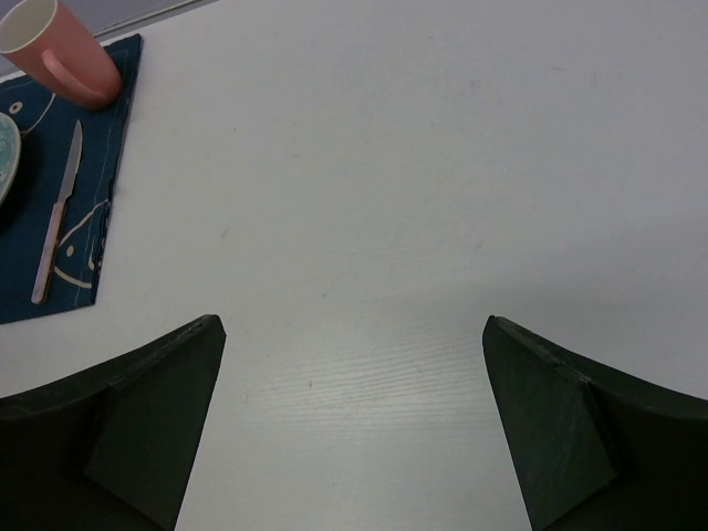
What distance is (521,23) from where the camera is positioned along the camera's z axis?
379mm

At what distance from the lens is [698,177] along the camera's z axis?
28.6 cm

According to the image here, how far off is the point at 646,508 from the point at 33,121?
0.69 m

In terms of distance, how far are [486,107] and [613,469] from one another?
0.34m

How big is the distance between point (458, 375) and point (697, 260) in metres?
0.17

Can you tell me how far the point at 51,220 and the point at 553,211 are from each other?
0.49 metres

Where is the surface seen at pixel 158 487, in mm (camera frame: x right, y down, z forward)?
(-45, 53, 102)

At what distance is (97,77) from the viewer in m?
0.48

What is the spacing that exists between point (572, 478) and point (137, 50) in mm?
627

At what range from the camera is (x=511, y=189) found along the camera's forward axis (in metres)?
0.32

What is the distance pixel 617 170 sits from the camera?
0.30m

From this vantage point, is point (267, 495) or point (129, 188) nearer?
point (267, 495)

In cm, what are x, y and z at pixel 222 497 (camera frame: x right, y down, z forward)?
(-8.9, 16.4, 30.3)

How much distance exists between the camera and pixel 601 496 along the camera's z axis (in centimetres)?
7.7

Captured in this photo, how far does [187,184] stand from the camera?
428mm

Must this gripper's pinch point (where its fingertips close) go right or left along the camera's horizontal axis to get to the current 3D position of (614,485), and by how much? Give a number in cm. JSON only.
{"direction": "right", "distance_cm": 4.5}

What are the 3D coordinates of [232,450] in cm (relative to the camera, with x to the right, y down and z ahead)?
(-8.5, 13.5, 31.3)

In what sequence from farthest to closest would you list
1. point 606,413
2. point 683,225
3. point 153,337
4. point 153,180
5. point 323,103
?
point 153,180 > point 323,103 > point 153,337 > point 683,225 > point 606,413

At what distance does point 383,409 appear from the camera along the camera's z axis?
0.960 ft

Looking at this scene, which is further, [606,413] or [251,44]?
[251,44]

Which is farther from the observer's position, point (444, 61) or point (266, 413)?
point (444, 61)

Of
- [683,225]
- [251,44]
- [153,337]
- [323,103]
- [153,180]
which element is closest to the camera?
[683,225]

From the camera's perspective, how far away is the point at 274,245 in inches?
14.55

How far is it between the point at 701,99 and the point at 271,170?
0.34 meters

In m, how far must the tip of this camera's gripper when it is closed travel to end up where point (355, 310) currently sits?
0.18

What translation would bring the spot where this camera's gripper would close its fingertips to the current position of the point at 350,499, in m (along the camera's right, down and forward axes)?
(0.000, 0.131, 0.129)

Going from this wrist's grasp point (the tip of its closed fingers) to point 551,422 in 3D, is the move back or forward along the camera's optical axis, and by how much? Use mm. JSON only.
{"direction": "back", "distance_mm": 53}
